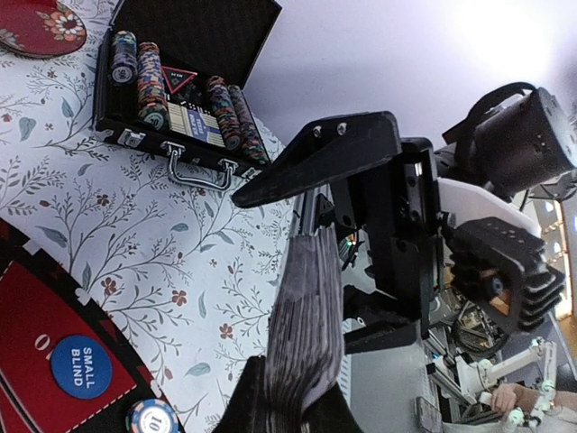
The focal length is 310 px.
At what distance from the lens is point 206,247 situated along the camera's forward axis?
34.7 centimetres

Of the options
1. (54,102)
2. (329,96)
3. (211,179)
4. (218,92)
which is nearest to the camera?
(54,102)

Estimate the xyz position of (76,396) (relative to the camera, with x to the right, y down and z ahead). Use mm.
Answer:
(-148, 129, 154)

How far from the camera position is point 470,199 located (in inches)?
5.36

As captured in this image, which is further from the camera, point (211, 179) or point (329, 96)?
point (329, 96)

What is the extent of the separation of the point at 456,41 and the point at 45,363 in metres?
0.819

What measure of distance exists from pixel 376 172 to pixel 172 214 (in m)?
0.243

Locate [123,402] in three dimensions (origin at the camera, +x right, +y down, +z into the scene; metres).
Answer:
(-0.124, 0.146, 0.182)

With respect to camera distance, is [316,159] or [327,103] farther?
[327,103]

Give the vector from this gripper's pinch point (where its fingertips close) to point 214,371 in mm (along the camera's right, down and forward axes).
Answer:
(-70, 101, 172)

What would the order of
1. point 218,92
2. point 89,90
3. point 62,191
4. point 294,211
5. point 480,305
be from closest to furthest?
point 480,305 → point 62,191 → point 89,90 → point 218,92 → point 294,211

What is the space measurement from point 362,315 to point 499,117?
15.9 centimetres

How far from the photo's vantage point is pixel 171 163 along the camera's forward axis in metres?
0.346

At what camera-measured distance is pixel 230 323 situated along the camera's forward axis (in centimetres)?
31.4

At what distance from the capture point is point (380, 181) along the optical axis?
16.7cm

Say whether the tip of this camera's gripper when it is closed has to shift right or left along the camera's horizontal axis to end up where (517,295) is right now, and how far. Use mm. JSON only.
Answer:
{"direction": "right", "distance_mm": 84}

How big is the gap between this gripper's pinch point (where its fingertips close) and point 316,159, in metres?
0.083

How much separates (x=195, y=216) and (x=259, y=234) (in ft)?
0.367

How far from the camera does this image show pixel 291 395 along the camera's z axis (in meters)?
0.067

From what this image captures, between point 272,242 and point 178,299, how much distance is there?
0.654ft

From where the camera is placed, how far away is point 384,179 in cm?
16.4

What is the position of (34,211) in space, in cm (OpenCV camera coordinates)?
(-21.3, -0.1, 20.0)

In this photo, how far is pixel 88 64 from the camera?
323 millimetres

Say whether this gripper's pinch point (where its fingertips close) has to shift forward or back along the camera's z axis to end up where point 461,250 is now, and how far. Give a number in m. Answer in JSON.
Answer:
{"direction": "forward", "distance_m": 0.025}

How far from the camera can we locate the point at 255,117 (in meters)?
0.650

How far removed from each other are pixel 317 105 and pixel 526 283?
0.646 m
